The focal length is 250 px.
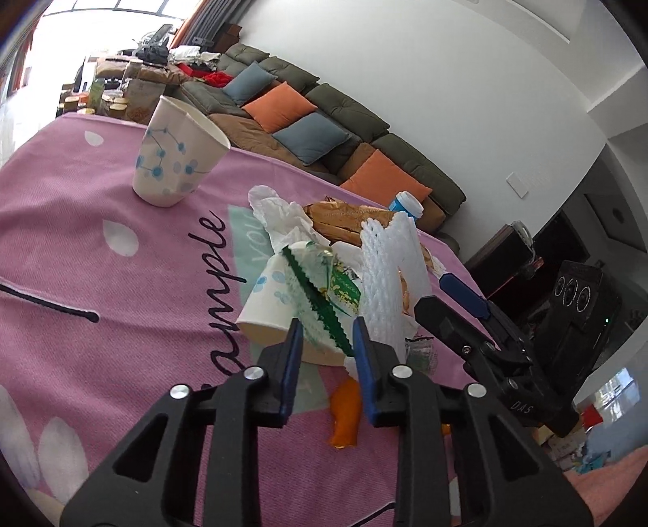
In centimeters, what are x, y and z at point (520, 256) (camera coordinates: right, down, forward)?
(125.2, -3.3, 125.8)

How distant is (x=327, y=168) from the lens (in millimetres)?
1540

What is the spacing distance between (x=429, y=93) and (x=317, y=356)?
1921mm

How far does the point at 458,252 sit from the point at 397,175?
27.37 inches

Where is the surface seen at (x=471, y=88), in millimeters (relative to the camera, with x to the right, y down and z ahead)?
(1031, -1232, 1229)

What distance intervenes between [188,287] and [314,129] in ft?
5.133

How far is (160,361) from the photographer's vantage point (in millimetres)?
97

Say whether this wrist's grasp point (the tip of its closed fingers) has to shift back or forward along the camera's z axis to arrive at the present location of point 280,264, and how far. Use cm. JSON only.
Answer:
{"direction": "forward", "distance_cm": 2.9}

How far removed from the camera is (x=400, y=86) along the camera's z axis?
1.461 metres

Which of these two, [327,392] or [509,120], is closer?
[327,392]

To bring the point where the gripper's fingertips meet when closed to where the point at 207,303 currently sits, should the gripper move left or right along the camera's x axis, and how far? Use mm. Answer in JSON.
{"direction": "left", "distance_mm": 73}

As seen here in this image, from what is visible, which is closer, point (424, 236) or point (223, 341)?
point (223, 341)

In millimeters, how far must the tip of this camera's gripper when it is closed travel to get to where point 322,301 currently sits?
23

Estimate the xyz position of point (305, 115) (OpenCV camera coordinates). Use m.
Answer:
(-0.155, -1.016, 1.526)

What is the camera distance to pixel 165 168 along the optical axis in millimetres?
143

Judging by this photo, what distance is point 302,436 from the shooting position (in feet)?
0.376

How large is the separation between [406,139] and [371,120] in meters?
0.281

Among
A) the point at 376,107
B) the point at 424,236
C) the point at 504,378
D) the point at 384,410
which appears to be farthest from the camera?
the point at 376,107

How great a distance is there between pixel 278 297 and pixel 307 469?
102mm

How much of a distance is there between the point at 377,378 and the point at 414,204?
40.3 cm

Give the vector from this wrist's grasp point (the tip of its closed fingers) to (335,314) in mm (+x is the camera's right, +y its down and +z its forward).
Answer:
(5, -2, 18)

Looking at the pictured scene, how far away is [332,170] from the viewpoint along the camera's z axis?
1.547 meters

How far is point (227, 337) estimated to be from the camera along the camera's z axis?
13.3cm

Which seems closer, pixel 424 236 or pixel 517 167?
pixel 424 236

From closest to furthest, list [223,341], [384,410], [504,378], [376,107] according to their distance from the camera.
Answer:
1. [384,410]
2. [504,378]
3. [223,341]
4. [376,107]

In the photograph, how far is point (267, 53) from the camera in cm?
177.2

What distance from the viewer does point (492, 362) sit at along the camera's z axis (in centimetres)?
10.0
